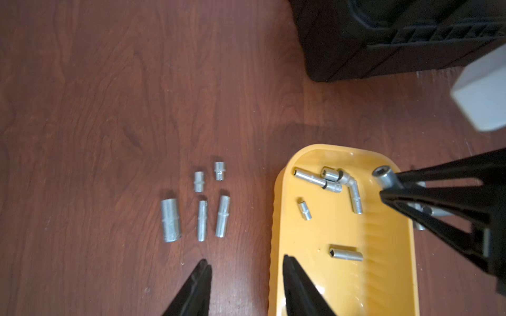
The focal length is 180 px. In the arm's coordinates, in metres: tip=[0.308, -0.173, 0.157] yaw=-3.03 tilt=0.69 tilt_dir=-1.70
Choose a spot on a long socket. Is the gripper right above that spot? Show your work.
Long socket: at (224, 207)
Going straight down, the gripper lands at: (229, 223)
Gap right in the picture ≈ -0.008 m
Gap up in the picture ≈ 0.020 m
Picture right, in the arm's axes = (cos(yaw), sin(yaw)) = (cos(-3.03), sin(-3.03)) = (-0.994, -0.111)
Picture up, in the arm's axes = (-sin(yaw), cos(yaw)) = (0.111, -0.994)
Move = gap right × picture right + gap up × picture up = -0.008 × (-0.994, -0.111) + 0.020 × (0.111, -0.994) = (0.010, -0.019) m
New position = tip + move = (0.308, -0.173) + (0.010, -0.019) = (0.318, -0.192) m
Length of the move = √(0.010² + (-0.019)²) = 0.021 m
Lined up (within 0.02 m)? 0.021 ≥ 0.02, so no
